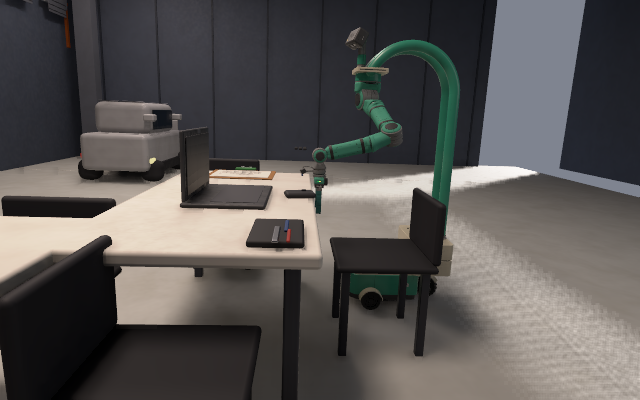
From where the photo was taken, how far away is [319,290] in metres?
2.737

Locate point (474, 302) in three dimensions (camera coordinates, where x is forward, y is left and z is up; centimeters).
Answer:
(264.4, -99.3, -65.9)

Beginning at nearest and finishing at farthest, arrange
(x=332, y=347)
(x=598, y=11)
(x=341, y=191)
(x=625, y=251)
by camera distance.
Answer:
(x=332, y=347) → (x=625, y=251) → (x=341, y=191) → (x=598, y=11)

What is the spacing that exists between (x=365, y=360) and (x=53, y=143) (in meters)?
8.846

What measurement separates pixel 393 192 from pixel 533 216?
200.1 cm

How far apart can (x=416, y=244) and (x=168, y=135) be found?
20.092 ft

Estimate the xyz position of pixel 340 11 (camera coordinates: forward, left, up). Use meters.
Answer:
(9.448, -0.471, 4.327)

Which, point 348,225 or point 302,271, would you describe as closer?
point 302,271

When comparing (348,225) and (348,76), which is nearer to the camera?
(348,225)

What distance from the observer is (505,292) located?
281.7 cm

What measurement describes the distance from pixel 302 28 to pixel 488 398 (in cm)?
917.6

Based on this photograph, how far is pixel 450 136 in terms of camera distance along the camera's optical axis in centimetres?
241.8

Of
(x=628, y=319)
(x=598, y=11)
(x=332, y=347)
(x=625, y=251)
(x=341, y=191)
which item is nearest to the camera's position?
(x=332, y=347)

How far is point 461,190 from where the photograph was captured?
6.792m

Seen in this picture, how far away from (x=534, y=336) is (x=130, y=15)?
10.129m

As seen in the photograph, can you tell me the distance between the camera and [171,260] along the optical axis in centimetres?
119.6

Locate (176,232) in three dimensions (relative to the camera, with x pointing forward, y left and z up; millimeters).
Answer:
(1386, 483, -109)

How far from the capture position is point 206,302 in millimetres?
2507

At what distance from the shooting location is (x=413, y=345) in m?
2.119

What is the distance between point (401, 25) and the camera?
9572 mm

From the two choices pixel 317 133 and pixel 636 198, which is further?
pixel 317 133

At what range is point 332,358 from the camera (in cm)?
198.0

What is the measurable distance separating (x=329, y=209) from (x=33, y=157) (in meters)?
6.283
